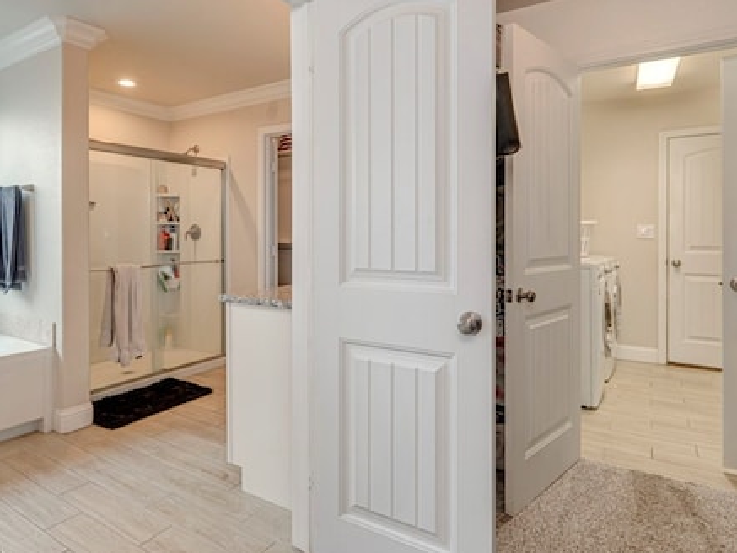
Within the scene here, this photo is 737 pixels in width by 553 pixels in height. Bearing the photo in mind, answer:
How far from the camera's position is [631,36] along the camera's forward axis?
2.46 meters

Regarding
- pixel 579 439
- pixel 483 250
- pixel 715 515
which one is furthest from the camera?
pixel 579 439

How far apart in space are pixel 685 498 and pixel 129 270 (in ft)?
11.7

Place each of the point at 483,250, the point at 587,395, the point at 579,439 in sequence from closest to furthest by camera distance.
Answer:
the point at 483,250 → the point at 579,439 → the point at 587,395

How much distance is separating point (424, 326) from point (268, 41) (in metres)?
2.46

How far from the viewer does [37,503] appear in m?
2.06

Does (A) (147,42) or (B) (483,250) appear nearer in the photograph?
(B) (483,250)

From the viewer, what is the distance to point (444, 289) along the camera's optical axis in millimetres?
1463

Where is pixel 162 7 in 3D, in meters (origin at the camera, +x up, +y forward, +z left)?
(1.51, 2.51, 1.16)

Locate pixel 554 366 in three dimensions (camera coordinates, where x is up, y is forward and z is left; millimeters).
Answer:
(-409, 2348, -843)

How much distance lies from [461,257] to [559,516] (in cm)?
138

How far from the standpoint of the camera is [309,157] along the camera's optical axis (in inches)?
66.9

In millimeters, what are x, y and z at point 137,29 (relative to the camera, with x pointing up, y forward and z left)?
(1533, 2765, 1434)

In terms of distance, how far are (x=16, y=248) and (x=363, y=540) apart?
2691 millimetres

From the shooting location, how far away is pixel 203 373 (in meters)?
4.17

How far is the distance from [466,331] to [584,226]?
11.0ft

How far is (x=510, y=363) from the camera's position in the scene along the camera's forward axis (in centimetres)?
211

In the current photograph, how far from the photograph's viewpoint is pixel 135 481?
2275 mm

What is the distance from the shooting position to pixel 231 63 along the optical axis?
11.2ft

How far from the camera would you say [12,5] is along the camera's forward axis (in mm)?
2378

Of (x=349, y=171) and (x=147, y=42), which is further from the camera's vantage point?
(x=147, y=42)

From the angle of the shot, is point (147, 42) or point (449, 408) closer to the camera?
point (449, 408)

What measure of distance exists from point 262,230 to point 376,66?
2.97 meters
